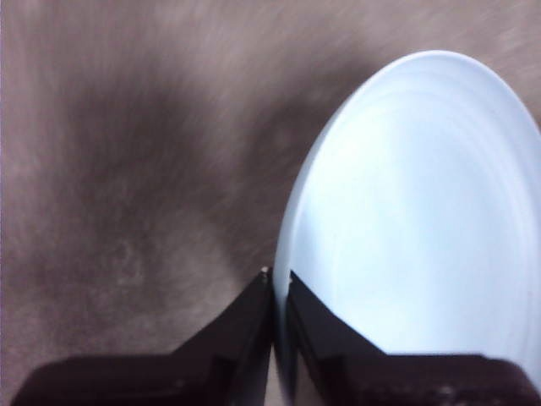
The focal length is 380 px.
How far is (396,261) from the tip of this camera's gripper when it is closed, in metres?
0.074

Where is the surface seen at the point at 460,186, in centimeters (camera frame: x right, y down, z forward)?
(9.8, -0.9, 20.6)

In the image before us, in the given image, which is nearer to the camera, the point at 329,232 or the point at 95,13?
the point at 329,232

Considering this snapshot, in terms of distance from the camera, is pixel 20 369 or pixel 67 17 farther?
pixel 67 17

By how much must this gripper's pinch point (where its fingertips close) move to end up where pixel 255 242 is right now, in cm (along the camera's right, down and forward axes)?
(-1.1, -0.6, 7.5)

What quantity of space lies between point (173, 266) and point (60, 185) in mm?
68

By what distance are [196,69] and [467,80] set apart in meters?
0.142

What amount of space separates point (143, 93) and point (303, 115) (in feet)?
0.298

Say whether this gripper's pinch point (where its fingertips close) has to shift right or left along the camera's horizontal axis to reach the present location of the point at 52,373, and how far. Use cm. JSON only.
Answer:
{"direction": "left", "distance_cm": 3.2}

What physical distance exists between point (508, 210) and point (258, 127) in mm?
150

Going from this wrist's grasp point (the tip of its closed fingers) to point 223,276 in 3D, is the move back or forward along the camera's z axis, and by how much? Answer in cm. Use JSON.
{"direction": "forward", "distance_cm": 6.9}

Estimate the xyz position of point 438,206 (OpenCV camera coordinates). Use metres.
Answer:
(0.083, 0.002, 0.198)

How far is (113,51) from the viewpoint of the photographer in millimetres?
209

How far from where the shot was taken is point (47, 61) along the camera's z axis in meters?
0.200

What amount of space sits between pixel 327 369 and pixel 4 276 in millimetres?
177

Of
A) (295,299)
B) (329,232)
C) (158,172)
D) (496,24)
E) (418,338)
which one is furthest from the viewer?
(496,24)

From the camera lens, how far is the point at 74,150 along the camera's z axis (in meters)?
0.196

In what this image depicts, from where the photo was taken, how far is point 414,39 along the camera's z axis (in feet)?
0.854

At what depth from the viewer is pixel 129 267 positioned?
0.631ft

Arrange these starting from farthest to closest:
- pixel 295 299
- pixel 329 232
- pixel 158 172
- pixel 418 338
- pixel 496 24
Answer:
pixel 496 24 → pixel 158 172 → pixel 418 338 → pixel 329 232 → pixel 295 299

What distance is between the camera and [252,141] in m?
0.218

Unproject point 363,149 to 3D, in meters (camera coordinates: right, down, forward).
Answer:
(0.038, -0.024, 0.168)

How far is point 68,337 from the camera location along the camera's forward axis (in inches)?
7.14

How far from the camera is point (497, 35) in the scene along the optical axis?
0.918ft

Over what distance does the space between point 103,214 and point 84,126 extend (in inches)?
1.86

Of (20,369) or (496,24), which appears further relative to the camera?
(496,24)

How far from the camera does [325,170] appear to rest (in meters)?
0.156
